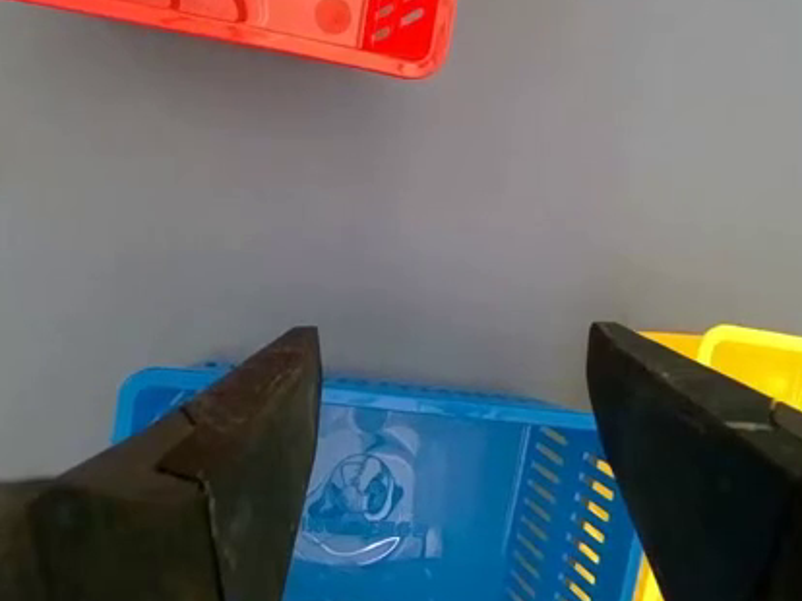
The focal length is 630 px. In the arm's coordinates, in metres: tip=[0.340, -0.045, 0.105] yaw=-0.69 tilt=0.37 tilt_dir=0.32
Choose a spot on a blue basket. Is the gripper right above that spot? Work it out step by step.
Blue basket: pixel (434, 472)
Going straight down, the gripper lands at: (359, 292)
Gap right in the picture ≈ 0.028 m
Gap up in the picture ≈ -0.067 m
Picture right, in the arm's axes = (cos(yaw), sin(yaw)) = (cos(-0.69), sin(-0.69)) = (0.771, -0.637)
Picture up, in the arm's axes = (-sin(yaw), cos(yaw)) = (0.637, 0.771)
Move = gap right × picture right + gap up × picture up = 0.028 × (0.771, -0.637) + (-0.067) × (0.637, 0.771) = (-0.021, -0.069) m
Target = tip + move = (0.340, -0.045) + (-0.021, -0.069) = (0.319, -0.114) m
Length of the move = √((-0.021)² + (-0.069)²) = 0.072 m
Lined up (within 0.02 m)? 0.072 ≥ 0.02, so no
